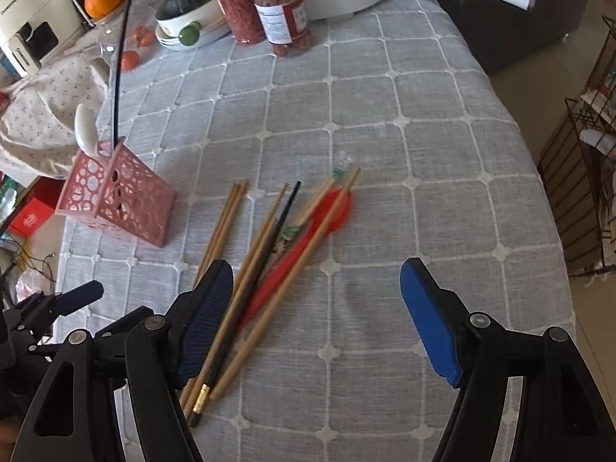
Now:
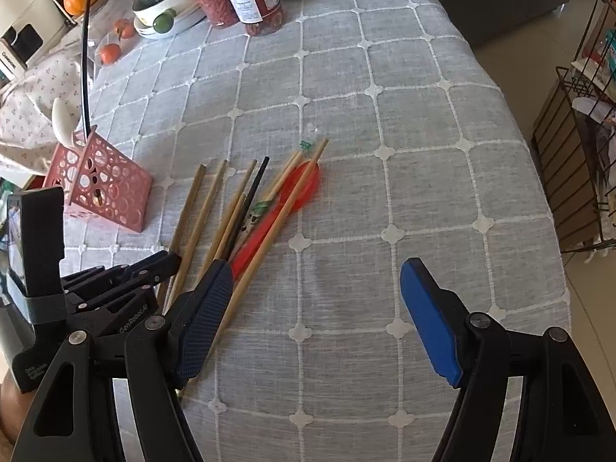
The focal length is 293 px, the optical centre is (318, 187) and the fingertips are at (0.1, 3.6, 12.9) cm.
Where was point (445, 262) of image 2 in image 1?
[467, 287]
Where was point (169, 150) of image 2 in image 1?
[193, 166]
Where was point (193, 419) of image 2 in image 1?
[214, 435]
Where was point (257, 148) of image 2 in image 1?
[287, 171]
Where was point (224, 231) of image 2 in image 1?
[254, 252]
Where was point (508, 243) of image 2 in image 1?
[523, 270]
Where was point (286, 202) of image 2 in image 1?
[319, 227]
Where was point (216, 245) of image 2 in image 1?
[245, 266]
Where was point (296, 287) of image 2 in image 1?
[326, 309]
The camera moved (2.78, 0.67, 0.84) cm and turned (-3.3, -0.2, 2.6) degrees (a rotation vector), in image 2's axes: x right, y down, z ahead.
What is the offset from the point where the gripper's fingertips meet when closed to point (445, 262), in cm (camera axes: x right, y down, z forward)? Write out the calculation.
In image 1: (467, 287)
Lens distortion: too large to triangulate
Depth by eye ~ 19.3 cm
Right of the camera ~ 9.2 cm
Down from the camera ~ 5.4 cm
Offset = (right, down, depth) - fingertips = (9.2, 5.4, 19.3) - (0.1, 3.6, 12.9) = (9.1, 1.8, 6.4) cm
Is that point where the fingertips would close? no
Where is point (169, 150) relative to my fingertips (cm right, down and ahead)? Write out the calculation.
In image 1: (193, 166)
Lens distortion: too large to triangulate
Depth by eye ~ 29.4 cm
Right of the camera ~ -16.6 cm
Down from the camera ~ -4.1 cm
Offset = (right, down, depth) - fingertips = (-16.6, -4.1, 29.4) - (0.1, 3.6, 12.9) = (-16.7, -7.7, 16.5) cm
Is that point where the fingertips would close? no
